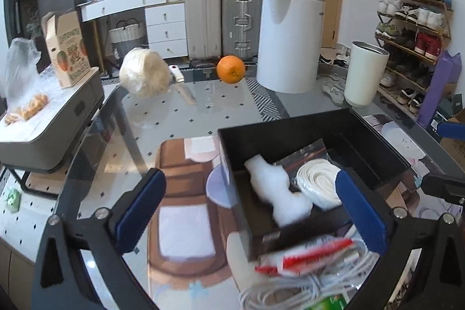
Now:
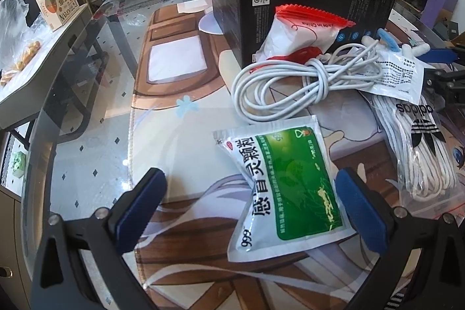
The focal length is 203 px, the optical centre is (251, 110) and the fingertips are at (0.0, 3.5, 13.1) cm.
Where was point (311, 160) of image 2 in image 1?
out of view
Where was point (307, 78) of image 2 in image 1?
[302, 286]
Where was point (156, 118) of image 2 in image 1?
[171, 297]
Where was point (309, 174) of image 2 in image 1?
out of view
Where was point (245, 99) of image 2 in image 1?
[249, 302]
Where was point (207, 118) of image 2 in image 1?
[217, 304]
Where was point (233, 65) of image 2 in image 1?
[240, 255]
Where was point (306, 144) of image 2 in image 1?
out of view
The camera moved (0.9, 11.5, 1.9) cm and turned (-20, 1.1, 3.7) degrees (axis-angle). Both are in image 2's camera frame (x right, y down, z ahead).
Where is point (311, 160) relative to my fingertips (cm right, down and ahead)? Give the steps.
Match in image 1: out of view, so can't triangulate
Estimated depth ≈ 11.2 cm
Right of the camera ≈ 3.4 cm
Down from the camera ≈ 2.9 cm
From the fingertips = (right, down, depth) − fingertips = (3.4, 2.9, 11.2) − (0.0, 3.5, 13.1) = (3.4, -0.6, -1.9) cm
Between the fingers? maybe
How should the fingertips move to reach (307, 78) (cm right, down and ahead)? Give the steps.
Match in image 1: (302, 286)
Lens distortion: too large to triangulate
Estimated depth ≈ 14.4 cm
Right of the camera ≈ 4.1 cm
Down from the camera ≈ -2.4 cm
From the fingertips = (right, down, depth) − fingertips = (4.1, -2.4, 14.4) − (0.0, 3.5, 13.1) = (4.1, -5.9, 1.3) cm
Between the fingers? no
